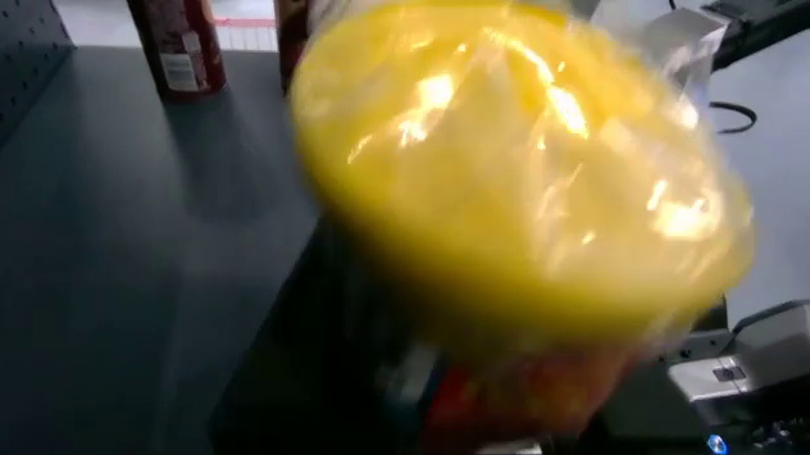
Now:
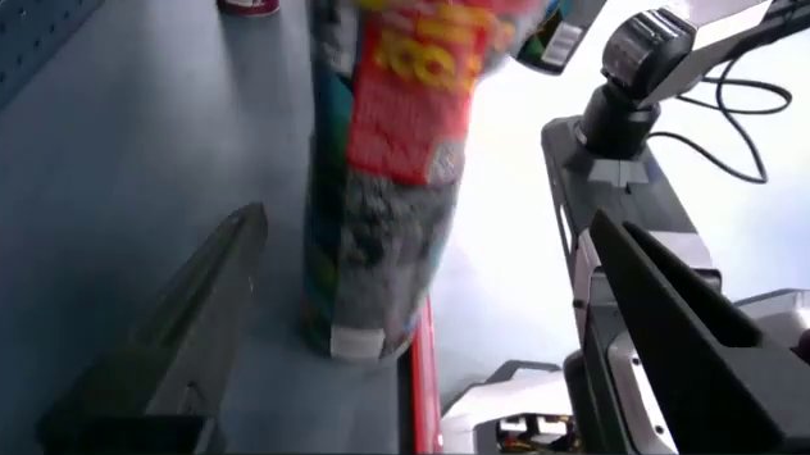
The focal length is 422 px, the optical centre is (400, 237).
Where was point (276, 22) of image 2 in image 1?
[227, 105]
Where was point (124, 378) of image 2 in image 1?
on the gripper
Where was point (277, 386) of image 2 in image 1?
out of view
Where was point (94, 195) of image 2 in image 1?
[41, 365]
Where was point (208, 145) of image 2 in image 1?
[171, 271]
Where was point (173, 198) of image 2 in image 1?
[139, 349]
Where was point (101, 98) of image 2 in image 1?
[40, 232]
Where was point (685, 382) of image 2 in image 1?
on the gripper
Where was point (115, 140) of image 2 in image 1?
[62, 285]
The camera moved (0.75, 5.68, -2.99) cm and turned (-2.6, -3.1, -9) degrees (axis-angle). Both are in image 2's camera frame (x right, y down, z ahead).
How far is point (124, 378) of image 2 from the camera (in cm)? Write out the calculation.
In image 1: it moves with the camera, so can't triangulate
Depth ≈ 7.1 cm
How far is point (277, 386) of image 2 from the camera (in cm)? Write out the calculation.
In image 1: out of view, so can't triangulate
Depth ≈ 21.7 cm
